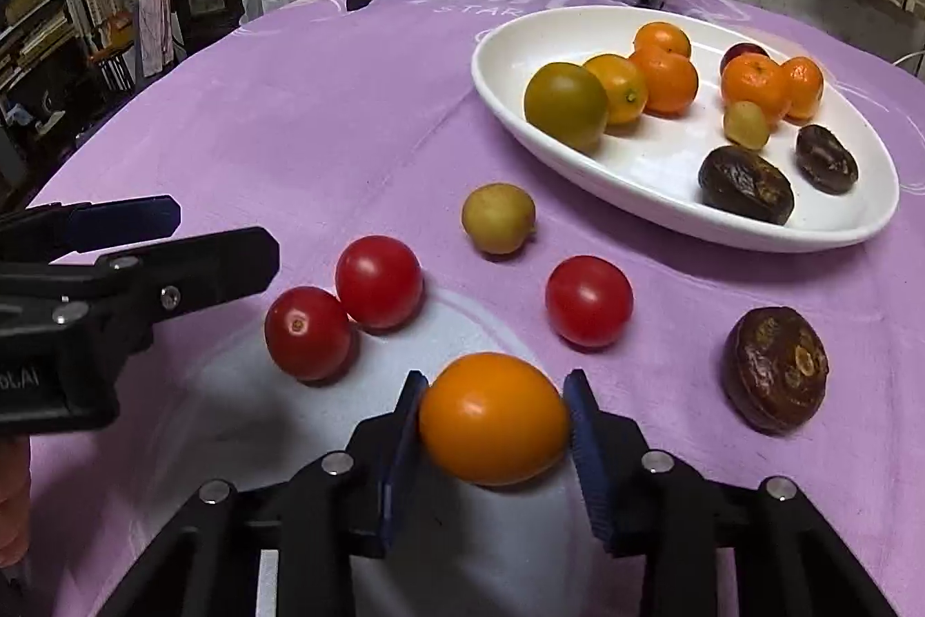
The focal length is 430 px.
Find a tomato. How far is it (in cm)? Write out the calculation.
Location: (590, 296)
Edges: (589, 256), (589, 347)
Apparent size = 347 - 256 = 91 px
Actual size: about 2.8 cm
Distance = focal length * actual size / apparent size = 430 * 2.8 / 91 = 13.2 cm
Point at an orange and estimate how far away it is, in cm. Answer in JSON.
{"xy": [494, 421], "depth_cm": 9.4}
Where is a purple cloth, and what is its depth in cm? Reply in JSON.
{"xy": [321, 125], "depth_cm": 22.9}
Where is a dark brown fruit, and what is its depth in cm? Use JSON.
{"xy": [773, 361], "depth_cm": 10.6}
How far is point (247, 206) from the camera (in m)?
0.188
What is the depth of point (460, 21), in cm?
32.3
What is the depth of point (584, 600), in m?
0.087
